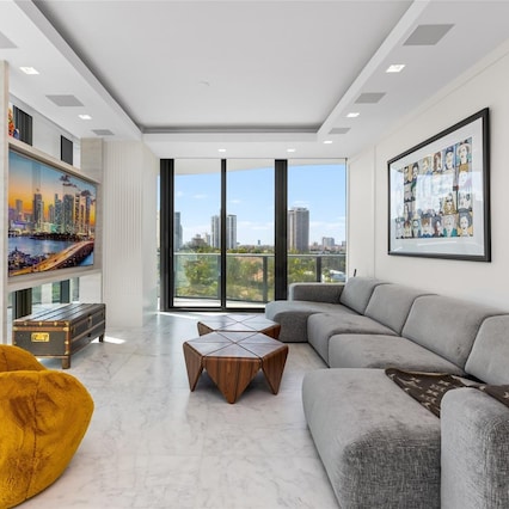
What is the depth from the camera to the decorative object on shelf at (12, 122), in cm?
332.2
